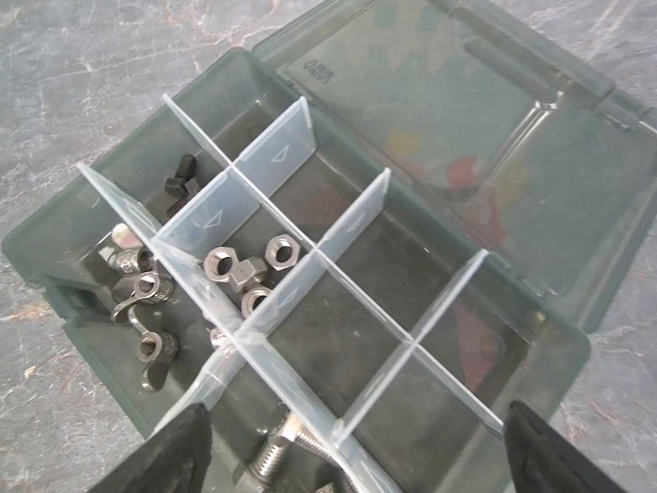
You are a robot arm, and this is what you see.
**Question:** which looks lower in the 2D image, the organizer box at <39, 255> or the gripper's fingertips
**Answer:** The gripper's fingertips

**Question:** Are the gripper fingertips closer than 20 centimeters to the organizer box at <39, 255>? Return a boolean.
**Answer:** False

